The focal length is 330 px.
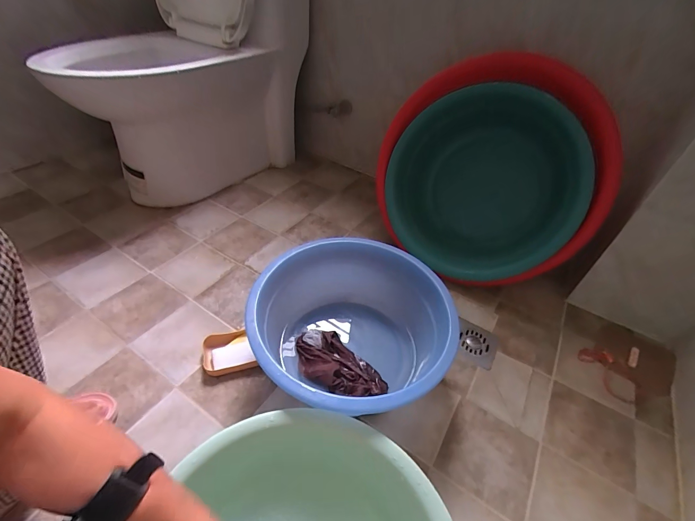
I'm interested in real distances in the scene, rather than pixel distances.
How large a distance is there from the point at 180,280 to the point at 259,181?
451mm

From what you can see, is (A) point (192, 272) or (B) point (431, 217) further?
(B) point (431, 217)

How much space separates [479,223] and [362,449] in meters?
0.831

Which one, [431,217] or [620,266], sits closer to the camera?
[620,266]

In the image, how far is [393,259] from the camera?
68.1 cm

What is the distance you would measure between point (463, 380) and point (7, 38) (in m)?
1.452

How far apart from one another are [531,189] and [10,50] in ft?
4.958

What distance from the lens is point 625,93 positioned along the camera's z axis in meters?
0.760

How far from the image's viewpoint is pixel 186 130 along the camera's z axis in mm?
870

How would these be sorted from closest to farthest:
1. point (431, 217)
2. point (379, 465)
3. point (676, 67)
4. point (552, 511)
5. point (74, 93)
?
point (379, 465)
point (552, 511)
point (676, 67)
point (74, 93)
point (431, 217)

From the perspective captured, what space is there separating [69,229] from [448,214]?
1095 mm

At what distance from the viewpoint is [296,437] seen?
467 millimetres

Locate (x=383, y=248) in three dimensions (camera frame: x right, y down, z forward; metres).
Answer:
(0.075, -0.026, 0.700)

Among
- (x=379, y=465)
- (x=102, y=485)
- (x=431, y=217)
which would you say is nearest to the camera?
(x=102, y=485)

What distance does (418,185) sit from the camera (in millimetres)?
1054

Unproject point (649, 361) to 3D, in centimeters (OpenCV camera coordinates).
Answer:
(65.9, 21.9, 72.5)

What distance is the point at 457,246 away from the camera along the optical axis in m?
1.101

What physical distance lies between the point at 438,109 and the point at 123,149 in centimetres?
83.8

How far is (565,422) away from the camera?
620mm

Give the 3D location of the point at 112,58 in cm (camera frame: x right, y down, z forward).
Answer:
(-60.5, -52.0, 85.6)

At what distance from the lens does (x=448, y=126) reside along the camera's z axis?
0.879 m

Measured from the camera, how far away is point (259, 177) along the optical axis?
3.663 feet
